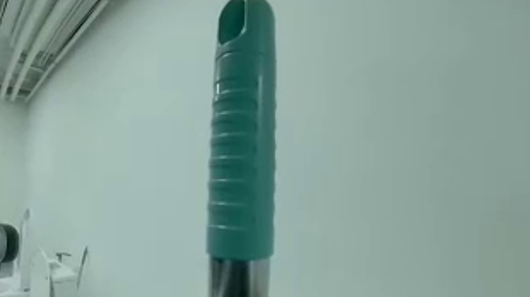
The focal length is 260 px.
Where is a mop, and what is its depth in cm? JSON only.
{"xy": [245, 132], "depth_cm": 9.6}
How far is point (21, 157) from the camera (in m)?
3.17
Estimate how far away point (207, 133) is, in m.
0.92
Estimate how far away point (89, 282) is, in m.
1.47
